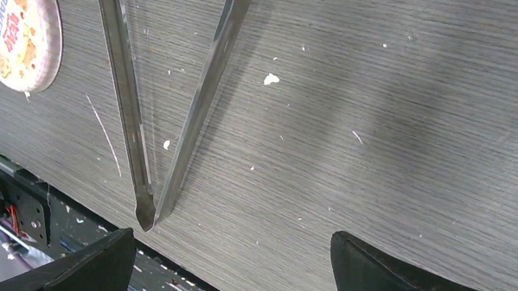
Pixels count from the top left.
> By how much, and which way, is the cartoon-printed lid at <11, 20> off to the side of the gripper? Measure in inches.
Roughly 7.8 inches to the left for the cartoon-printed lid at <11, 20>.
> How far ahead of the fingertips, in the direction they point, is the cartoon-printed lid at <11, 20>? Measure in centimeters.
23.1 centimeters more.
